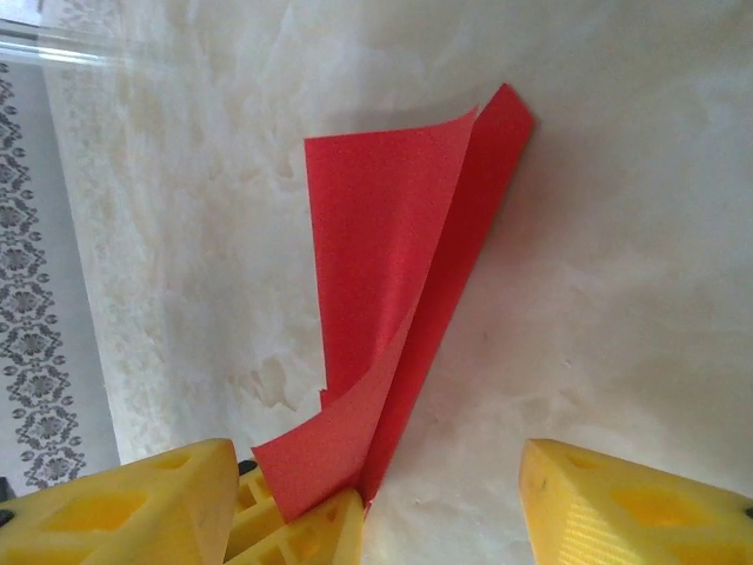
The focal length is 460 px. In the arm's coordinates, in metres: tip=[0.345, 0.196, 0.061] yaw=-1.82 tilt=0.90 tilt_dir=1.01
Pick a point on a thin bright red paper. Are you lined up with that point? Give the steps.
Thin bright red paper: at (406, 199)
Spot straight below the gripper: (522, 393)
Offset right in the image: about -0.041 m
Offset up in the image: about 0.051 m
Image right, in the arm's axes = (cos(yaw), sin(yaw)) = (cos(-1.82), sin(-1.82)) = (-0.247, -0.969)
Image up, in the arm's axes = (-sin(yaw), cos(yaw)) = (0.969, -0.247)
Move = offset right * image right + offset up * image up = -0.041 * (-0.247, -0.969) + 0.051 * (0.969, -0.247) = (0.060, 0.027) m
Target = tip + move = (0.345, 0.196) + (0.060, 0.027) = (0.405, 0.223) m
Distance to move = sqrt(0.060^2 + 0.027^2) = 0.066 m
Lined up (within 0.02 m)? 0.066 >= 0.02, so no
